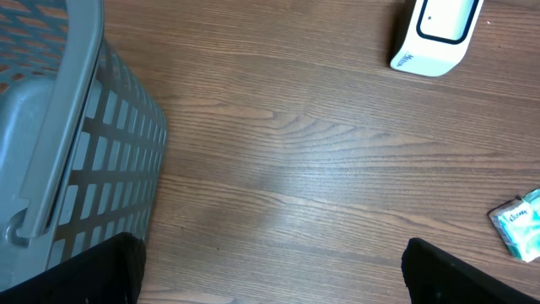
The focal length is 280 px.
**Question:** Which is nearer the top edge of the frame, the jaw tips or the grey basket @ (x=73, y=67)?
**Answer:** the grey basket @ (x=73, y=67)

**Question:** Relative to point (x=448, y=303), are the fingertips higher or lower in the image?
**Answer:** higher

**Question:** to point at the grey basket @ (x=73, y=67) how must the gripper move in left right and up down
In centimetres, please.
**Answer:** left 9.9 cm, up 5.0 cm

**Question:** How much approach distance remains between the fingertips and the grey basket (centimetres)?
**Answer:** 7.1 cm

